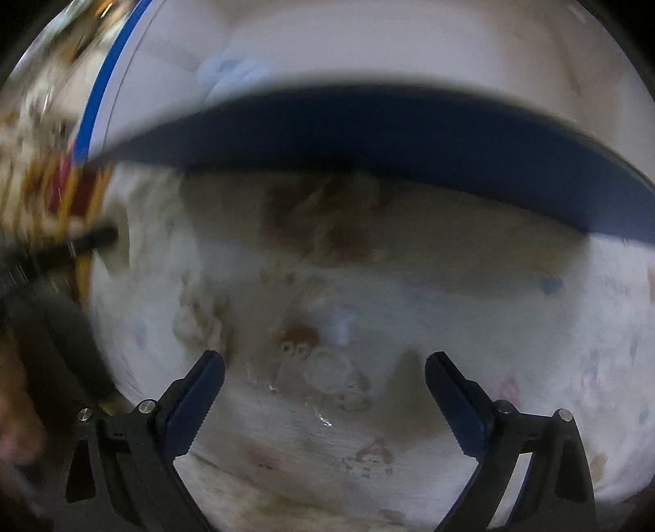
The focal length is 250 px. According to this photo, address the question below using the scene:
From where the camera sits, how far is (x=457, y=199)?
0.122 m

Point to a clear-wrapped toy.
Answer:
[319, 360]

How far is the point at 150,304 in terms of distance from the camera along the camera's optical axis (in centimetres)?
17.8

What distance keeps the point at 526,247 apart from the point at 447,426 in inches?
4.31

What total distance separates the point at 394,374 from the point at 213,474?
0.174 m

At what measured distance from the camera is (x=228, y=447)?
5.75 inches

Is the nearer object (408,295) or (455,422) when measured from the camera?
(455,422)

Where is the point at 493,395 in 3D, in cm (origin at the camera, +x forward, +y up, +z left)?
(10.6, -6.1, -9.2)

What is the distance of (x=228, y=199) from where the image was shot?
0.167 metres

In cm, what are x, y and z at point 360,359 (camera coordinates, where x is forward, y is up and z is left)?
(13.0, -4.0, -1.9)

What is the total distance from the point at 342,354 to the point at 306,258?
5.8 centimetres

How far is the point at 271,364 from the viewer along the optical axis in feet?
0.469

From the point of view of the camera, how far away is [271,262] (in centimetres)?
15.1

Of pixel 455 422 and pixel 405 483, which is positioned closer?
pixel 455 422

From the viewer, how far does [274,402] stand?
139 millimetres

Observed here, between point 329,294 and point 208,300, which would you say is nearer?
point 329,294

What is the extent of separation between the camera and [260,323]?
0.489ft

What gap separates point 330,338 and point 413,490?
0.114m
